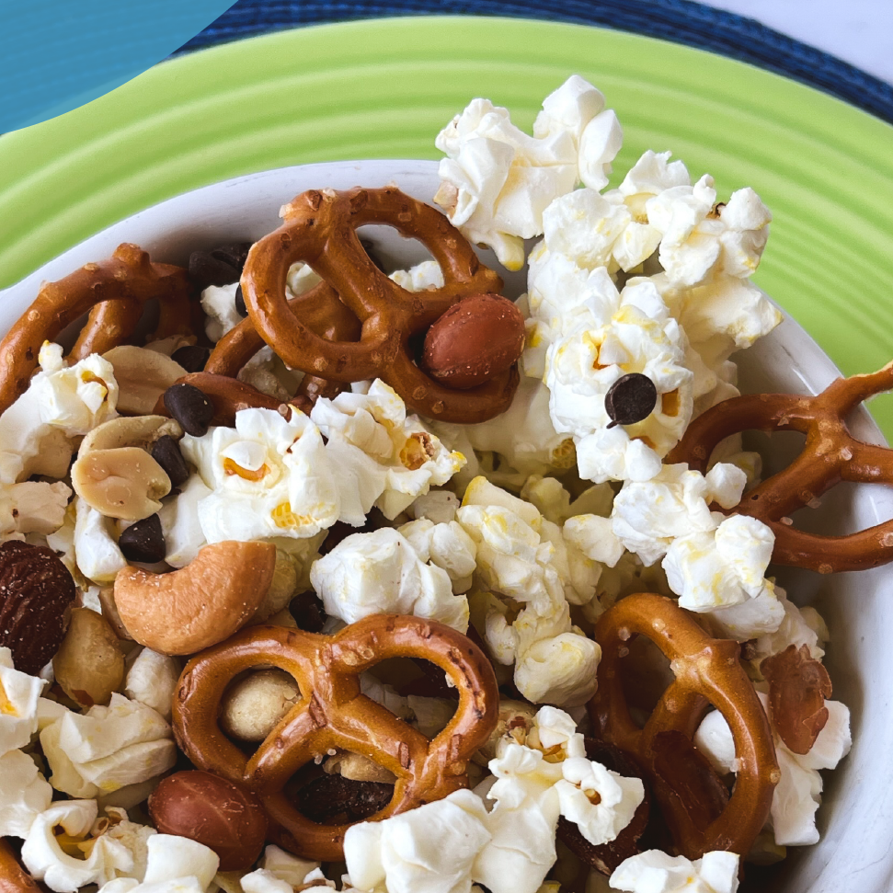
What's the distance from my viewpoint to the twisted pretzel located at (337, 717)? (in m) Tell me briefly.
The z-distance from the camera to the twisted pretzel located at (337, 717) is 0.274 metres.
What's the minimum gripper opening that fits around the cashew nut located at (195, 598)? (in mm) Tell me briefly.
For the cashew nut located at (195, 598), the width is 12 millimetres.
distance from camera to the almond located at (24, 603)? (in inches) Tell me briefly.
The almond located at (24, 603) appears at a camera distance of 11.1 inches.
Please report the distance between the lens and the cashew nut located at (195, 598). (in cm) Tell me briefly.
The z-distance from the camera to the cashew nut located at (195, 598) is 27.5 centimetres.
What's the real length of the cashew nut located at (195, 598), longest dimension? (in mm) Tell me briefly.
Along its longest axis, the cashew nut located at (195, 598) measures 24 millimetres.
